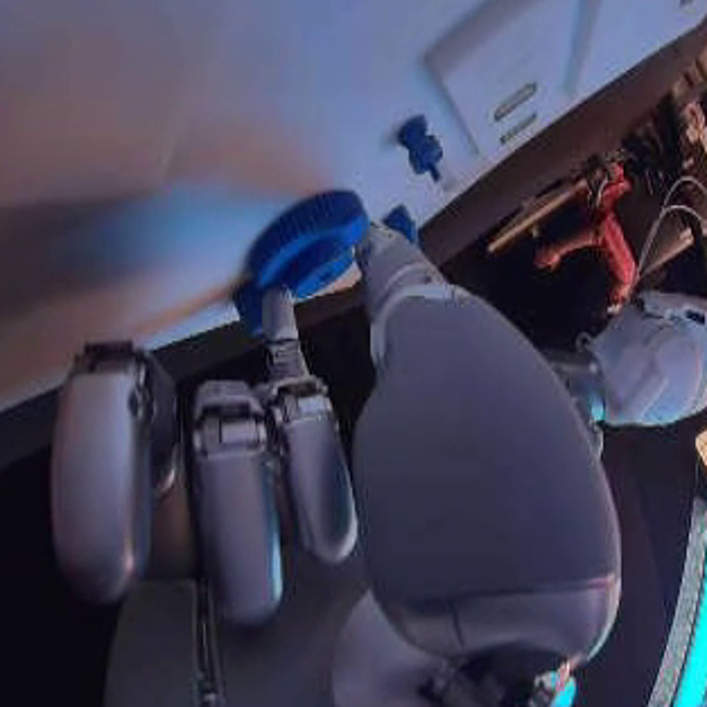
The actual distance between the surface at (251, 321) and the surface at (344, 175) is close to 78mm.
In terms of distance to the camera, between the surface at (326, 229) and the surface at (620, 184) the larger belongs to the surface at (620, 184).
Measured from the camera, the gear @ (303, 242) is 133mm away.
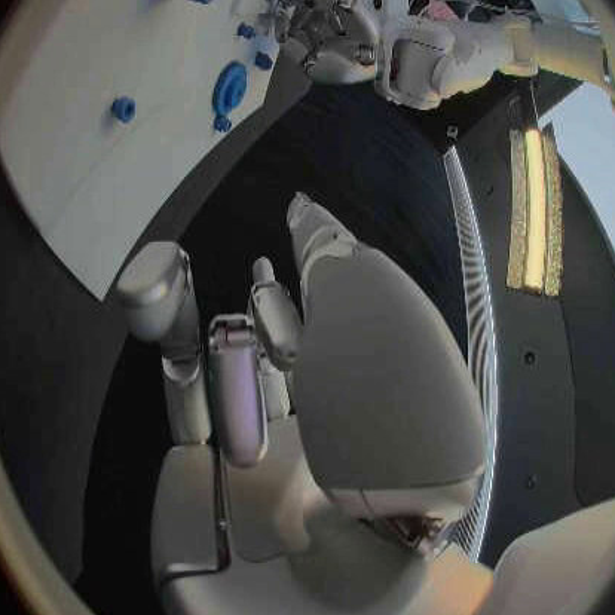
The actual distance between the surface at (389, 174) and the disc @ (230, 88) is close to 1444mm.
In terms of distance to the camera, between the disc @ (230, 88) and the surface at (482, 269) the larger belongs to the surface at (482, 269).
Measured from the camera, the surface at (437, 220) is 1484mm away.
